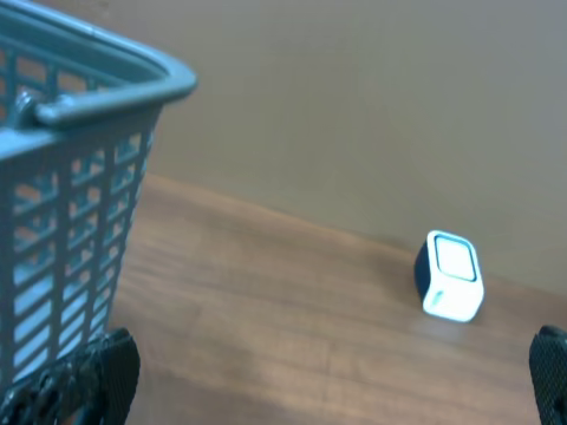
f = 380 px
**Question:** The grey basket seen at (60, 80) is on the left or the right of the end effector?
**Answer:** left

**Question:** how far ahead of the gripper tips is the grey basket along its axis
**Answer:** 25.6 cm

